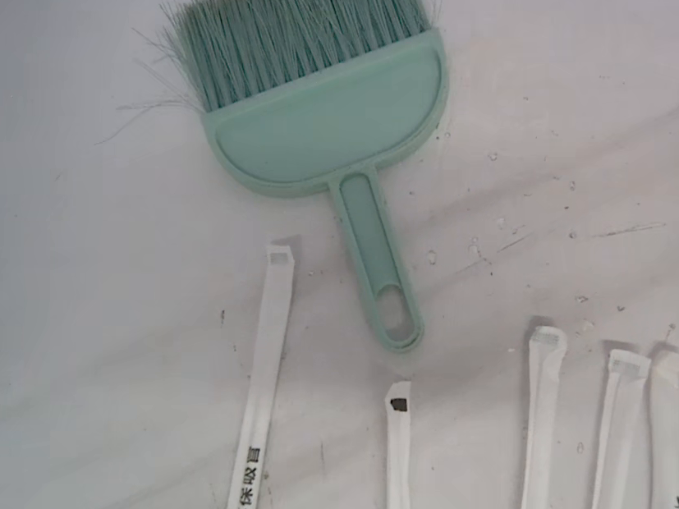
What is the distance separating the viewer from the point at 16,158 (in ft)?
0.975

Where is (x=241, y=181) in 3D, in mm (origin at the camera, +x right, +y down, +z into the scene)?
(-44, -31, 261)

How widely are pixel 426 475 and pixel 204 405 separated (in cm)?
9.7

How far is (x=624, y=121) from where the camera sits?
0.796ft

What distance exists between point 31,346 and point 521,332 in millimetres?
219

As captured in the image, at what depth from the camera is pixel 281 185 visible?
0.838 ft

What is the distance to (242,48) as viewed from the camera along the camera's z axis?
28.1 cm

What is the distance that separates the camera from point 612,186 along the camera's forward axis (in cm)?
23.4

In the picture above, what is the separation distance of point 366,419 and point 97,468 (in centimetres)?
11.7

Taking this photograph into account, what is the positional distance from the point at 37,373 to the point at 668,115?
0.993 feet

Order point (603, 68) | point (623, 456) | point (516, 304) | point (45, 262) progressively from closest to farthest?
point (623, 456) → point (516, 304) → point (603, 68) → point (45, 262)

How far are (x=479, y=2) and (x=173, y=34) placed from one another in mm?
156

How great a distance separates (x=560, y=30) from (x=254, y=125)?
15.1cm

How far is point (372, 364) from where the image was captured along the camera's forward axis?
0.230 meters

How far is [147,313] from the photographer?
0.844 ft

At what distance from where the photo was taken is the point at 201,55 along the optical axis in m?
0.285

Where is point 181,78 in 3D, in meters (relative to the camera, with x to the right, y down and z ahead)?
(-0.079, -0.083, 0.293)

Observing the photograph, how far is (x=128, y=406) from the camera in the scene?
0.245 meters

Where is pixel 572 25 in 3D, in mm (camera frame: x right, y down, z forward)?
(112, -102, 262)

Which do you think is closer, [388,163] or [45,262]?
[388,163]

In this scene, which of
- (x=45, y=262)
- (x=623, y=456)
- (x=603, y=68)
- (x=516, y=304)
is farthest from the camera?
(x=45, y=262)

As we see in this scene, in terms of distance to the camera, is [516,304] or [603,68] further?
[603,68]

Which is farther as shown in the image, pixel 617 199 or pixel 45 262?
pixel 45 262
